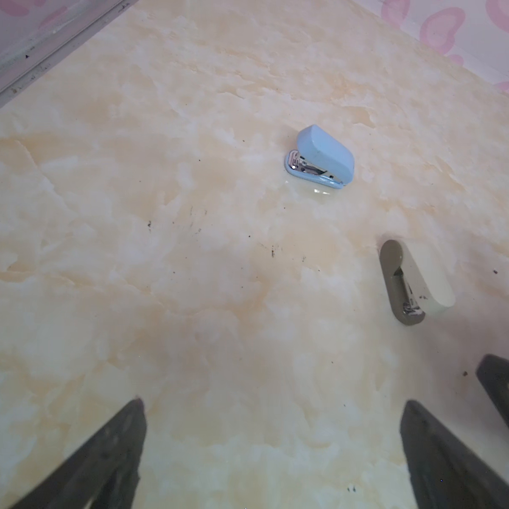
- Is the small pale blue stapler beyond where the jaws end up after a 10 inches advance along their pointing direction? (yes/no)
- no
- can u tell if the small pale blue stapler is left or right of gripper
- right
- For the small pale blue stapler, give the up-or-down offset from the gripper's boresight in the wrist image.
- 1.7 inches up
